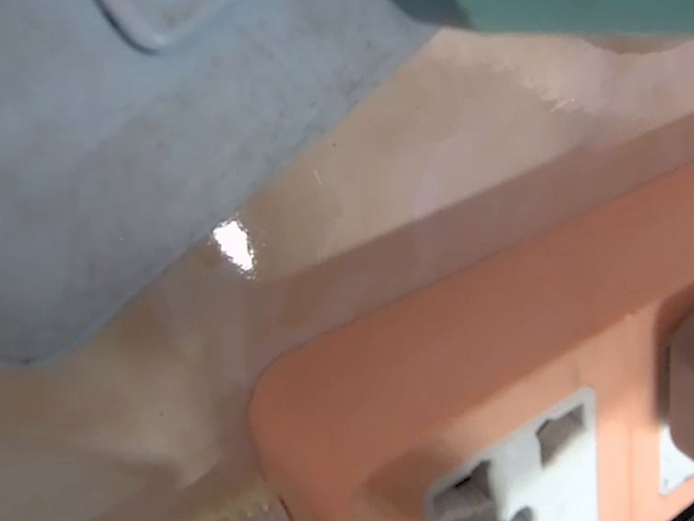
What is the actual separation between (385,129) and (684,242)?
0.190 feet

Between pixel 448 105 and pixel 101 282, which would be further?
pixel 448 105

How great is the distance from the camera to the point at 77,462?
8.9cm

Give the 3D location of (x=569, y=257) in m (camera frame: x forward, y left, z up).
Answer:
(0.111, -0.040, 0.001)

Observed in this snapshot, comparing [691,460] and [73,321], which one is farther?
[691,460]

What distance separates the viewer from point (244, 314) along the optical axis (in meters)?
0.095

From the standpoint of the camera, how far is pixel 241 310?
0.308 ft

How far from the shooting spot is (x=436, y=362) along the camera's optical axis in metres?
0.093

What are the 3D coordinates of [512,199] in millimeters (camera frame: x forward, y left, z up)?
(114, -30, 11)

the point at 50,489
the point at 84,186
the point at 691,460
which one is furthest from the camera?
the point at 691,460

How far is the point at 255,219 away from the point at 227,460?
0.122ft

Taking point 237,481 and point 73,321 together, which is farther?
point 237,481

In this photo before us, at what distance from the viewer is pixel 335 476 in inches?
3.21

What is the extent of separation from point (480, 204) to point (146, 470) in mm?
68

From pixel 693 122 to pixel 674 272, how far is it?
4.6 cm

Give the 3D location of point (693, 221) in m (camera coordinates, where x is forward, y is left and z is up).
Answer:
(0.116, -0.065, 0.007)

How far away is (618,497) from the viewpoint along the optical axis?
10.3 centimetres

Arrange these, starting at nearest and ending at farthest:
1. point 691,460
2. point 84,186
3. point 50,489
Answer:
point 84,186
point 50,489
point 691,460

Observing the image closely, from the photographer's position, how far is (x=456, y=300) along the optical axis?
0.105 m

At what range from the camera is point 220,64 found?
0.178 ft

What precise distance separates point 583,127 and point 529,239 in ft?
0.074

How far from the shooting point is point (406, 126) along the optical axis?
98 millimetres
